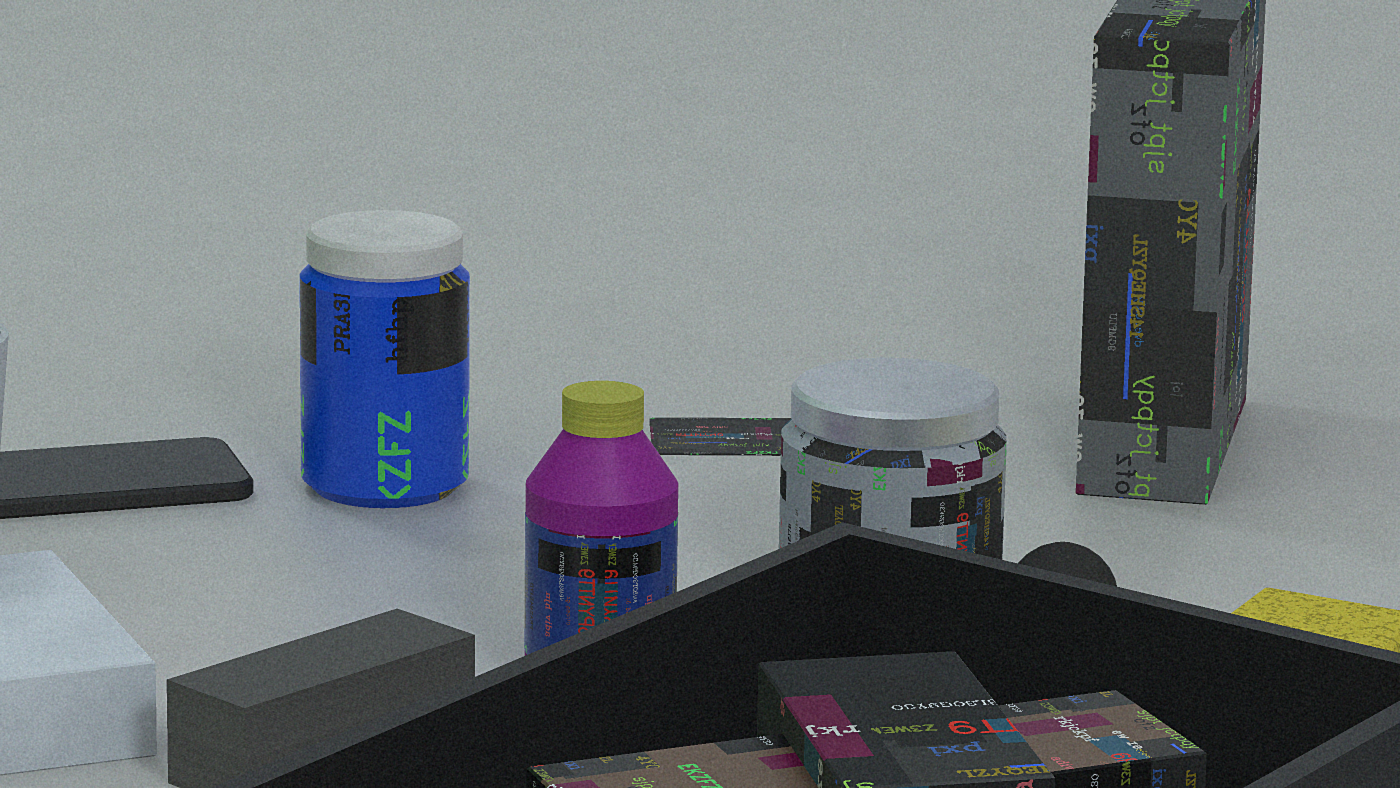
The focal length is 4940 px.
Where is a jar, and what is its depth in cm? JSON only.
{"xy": [384, 359], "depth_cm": 201.6}
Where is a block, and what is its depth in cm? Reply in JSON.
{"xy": [306, 693], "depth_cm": 171.5}
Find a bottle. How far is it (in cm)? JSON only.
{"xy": [597, 517], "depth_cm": 178.8}
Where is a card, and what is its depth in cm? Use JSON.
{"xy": [717, 436], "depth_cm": 214.4}
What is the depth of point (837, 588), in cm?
177.4
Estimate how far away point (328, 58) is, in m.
2.860
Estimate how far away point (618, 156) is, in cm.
264.0
